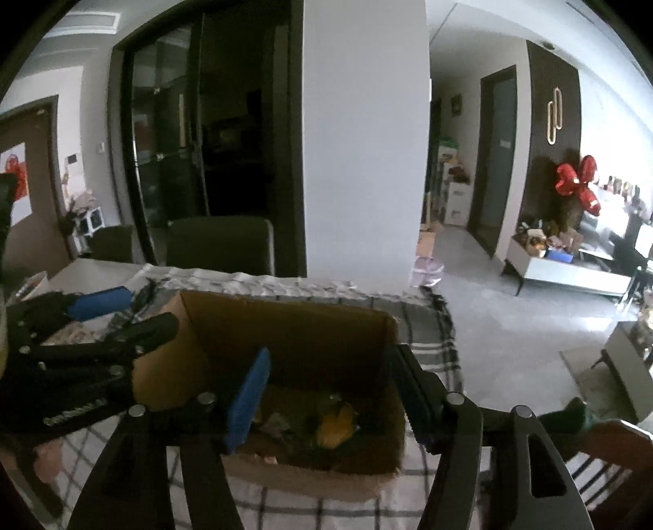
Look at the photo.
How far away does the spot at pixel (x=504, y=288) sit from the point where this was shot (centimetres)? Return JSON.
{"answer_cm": 179}
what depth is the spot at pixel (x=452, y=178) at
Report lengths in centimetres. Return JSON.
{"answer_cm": 298}
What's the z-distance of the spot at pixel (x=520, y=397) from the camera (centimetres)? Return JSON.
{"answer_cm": 95}
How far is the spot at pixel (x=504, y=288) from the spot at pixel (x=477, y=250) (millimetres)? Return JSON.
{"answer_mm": 738}
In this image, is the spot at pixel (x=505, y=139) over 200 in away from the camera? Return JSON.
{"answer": false}
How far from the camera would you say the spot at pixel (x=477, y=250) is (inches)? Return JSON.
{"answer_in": 95}
